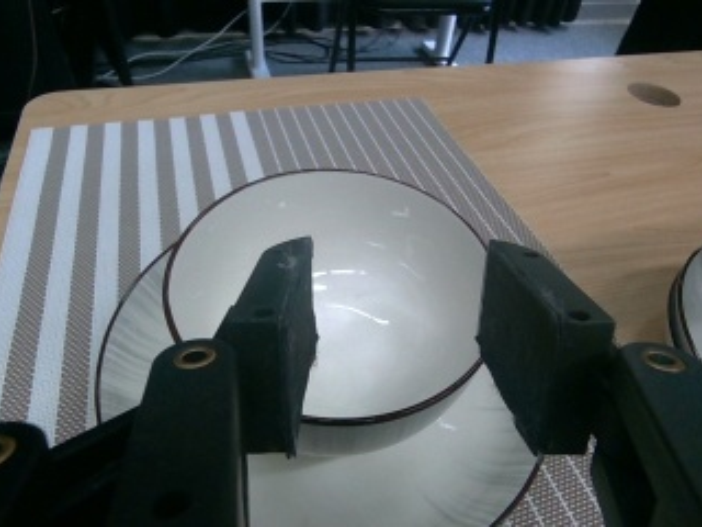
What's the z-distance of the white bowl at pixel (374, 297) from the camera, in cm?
21.9 cm.
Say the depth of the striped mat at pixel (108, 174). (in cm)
31.1 cm.
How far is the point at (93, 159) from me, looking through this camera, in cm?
32.1 cm.
